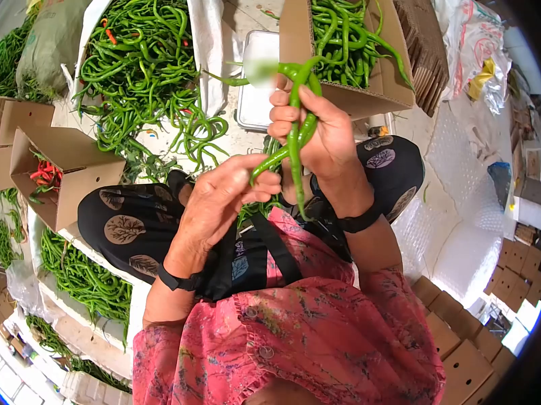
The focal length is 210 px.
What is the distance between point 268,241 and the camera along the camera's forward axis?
38.5 centimetres

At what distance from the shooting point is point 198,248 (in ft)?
0.849

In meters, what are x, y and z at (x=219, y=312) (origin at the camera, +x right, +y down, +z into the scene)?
(-0.068, 0.157, 0.259)

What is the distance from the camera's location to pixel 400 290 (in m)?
0.243

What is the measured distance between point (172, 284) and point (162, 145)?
53.1 cm

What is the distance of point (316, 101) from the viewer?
0.187m

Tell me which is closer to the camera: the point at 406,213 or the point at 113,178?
the point at 113,178

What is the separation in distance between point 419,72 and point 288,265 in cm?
66.9

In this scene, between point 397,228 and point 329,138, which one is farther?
point 397,228

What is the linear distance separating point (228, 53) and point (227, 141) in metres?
0.311

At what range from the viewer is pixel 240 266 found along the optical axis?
0.360m

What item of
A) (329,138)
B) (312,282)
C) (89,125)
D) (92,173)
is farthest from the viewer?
(89,125)

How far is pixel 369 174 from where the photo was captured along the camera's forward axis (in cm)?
31.2

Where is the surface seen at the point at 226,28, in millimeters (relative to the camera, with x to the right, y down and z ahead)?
(-128, -586, 509)

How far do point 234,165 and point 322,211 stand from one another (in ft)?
0.460

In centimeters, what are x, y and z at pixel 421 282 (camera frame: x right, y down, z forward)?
(90.4, 47.8, 92.6)

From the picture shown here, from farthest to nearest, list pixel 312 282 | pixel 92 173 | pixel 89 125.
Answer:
pixel 89 125, pixel 92 173, pixel 312 282

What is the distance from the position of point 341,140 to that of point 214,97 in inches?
20.11

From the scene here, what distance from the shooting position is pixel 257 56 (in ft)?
1.693

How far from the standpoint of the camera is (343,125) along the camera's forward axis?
0.204 m

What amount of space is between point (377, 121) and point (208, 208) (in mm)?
739

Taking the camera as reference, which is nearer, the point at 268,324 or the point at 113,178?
the point at 268,324

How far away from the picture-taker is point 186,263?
261 mm
